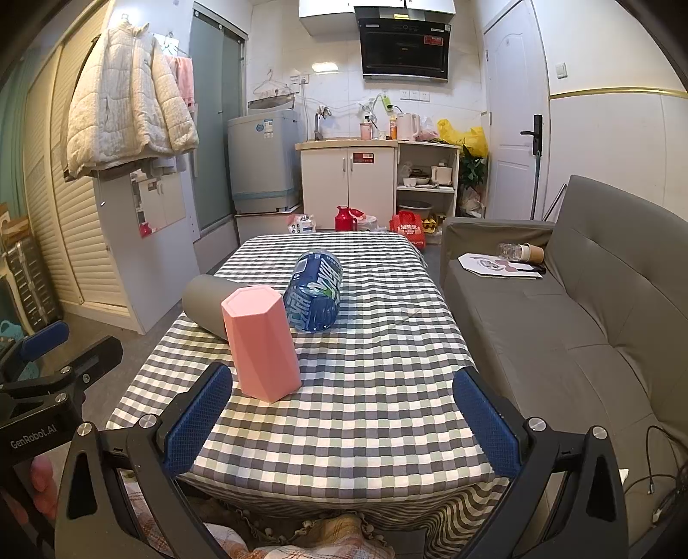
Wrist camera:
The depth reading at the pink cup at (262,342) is 20.4 centimetres.
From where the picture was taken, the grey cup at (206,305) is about 27.9 centimetres away.
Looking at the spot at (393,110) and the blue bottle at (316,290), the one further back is the spot at (393,110).
